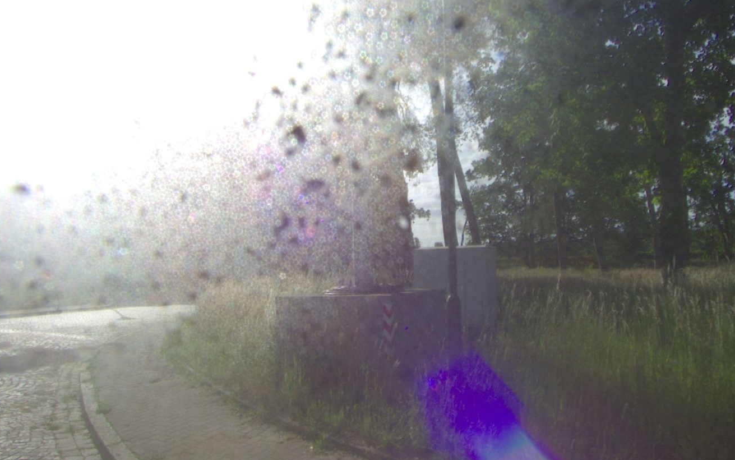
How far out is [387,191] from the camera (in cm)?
1259

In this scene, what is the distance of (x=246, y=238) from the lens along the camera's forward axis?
179 feet

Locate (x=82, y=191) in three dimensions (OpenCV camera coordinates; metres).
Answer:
(-22.62, -2.89, 43.70)

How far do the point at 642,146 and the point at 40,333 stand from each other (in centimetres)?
1693

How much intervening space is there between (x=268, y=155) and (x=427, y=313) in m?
14.1

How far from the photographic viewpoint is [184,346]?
837 cm

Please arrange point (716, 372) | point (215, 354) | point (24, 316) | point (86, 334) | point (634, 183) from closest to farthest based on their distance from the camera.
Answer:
point (716, 372) → point (215, 354) → point (86, 334) → point (634, 183) → point (24, 316)

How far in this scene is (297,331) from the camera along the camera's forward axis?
5.62 metres

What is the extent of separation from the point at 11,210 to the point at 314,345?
5287 centimetres

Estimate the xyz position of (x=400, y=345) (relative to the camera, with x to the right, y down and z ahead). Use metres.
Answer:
(0.31, 1.06, 5.17)

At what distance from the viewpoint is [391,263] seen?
12895 millimetres

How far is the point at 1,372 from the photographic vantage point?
8765mm

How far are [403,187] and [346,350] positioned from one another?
773cm

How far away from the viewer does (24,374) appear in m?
8.67

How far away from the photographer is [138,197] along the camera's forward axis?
43493 mm

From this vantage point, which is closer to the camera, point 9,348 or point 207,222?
point 9,348

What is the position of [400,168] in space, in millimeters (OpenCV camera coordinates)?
(753, -1339, 12664)

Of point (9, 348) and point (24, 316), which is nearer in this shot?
point (9, 348)

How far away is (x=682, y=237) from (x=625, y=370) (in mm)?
12339

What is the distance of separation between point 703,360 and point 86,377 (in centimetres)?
744

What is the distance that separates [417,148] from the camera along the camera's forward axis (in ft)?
33.1

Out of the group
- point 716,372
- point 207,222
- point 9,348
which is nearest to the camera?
point 716,372

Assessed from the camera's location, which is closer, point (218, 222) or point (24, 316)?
point (24, 316)
